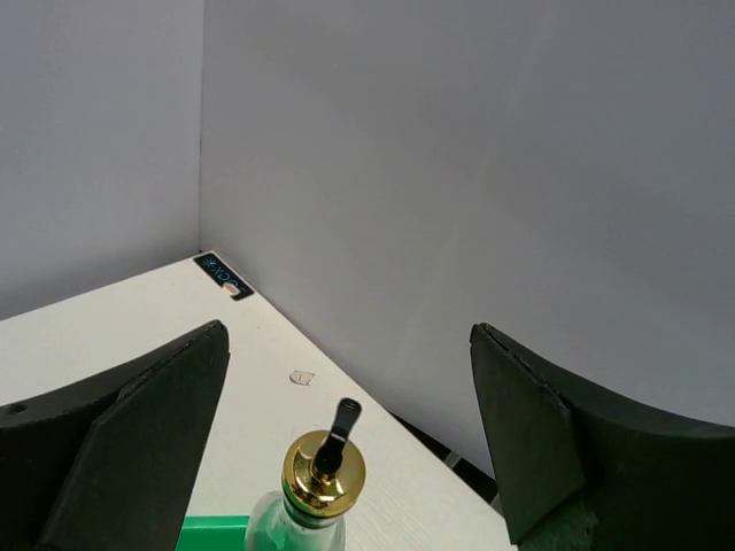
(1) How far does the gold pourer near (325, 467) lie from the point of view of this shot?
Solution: around 16.5 centimeters
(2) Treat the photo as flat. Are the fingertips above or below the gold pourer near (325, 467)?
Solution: above
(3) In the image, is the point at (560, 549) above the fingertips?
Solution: no
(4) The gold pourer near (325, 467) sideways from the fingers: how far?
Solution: left: 0.9 centimeters
